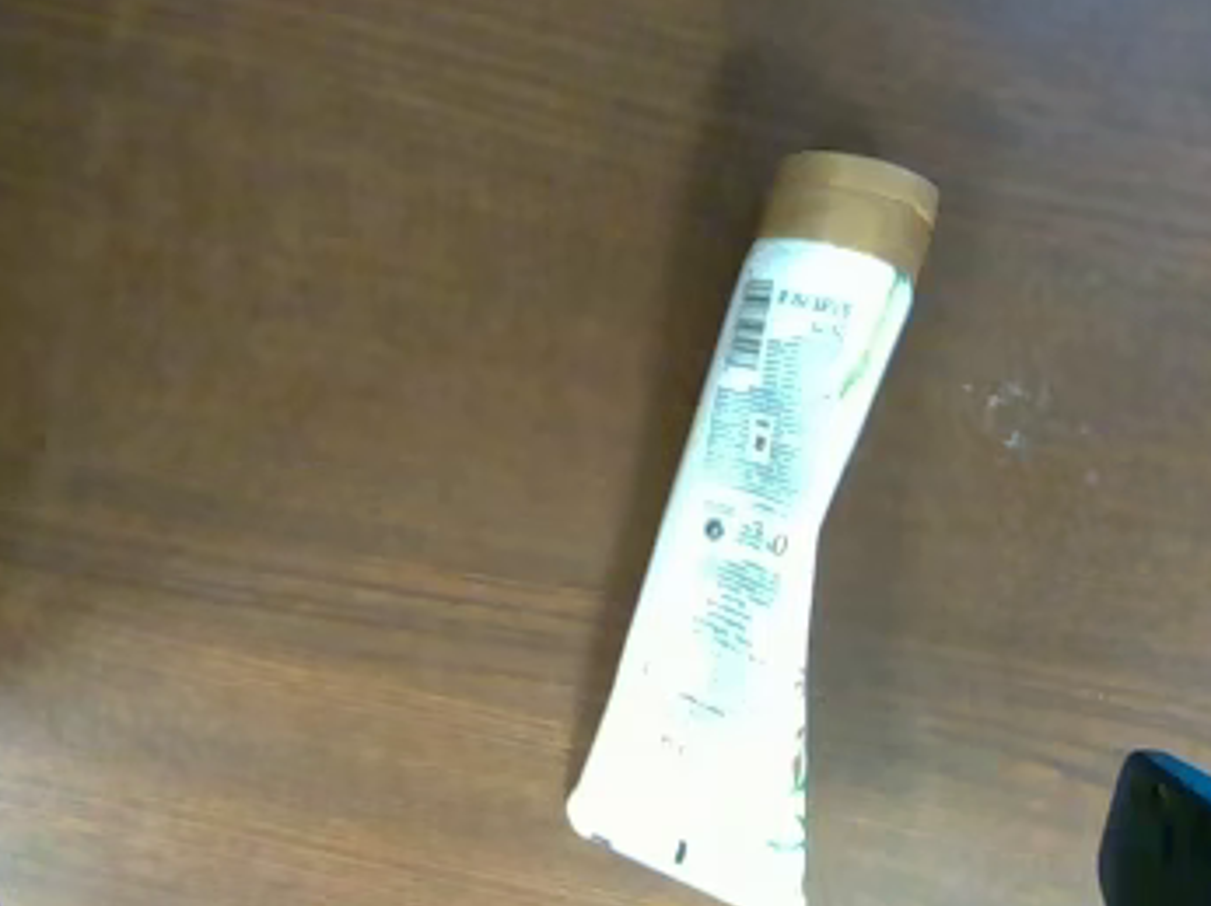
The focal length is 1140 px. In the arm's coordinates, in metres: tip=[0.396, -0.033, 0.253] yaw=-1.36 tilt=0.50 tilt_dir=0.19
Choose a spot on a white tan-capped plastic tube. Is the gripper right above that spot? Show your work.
White tan-capped plastic tube: pixel (684, 802)
Where the gripper would land: (538, 564)
Offset right in the image ≈ 0.042 m
Offset up in the image ≈ -0.066 m
Image right, in the arm's axes = (cos(yaw), sin(yaw)) = (cos(-1.36), sin(-1.36)) = (0.209, -0.978)
Image up, in the arm's axes = (-sin(yaw), cos(yaw)) = (0.978, 0.209)
Move = offset right × image right + offset up × image up = 0.042 × (0.209, -0.978) + (-0.066) × (0.978, 0.209) = (-0.056, -0.055) m
Goal = tip + move = (0.396, -0.033) + (-0.056, -0.055) = (0.340, -0.088) m
Length of the move = √((-0.056)² + (-0.055)²) = 0.078 m
Lined up (within 0.02 m)? 0.078 ≥ 0.02, so no
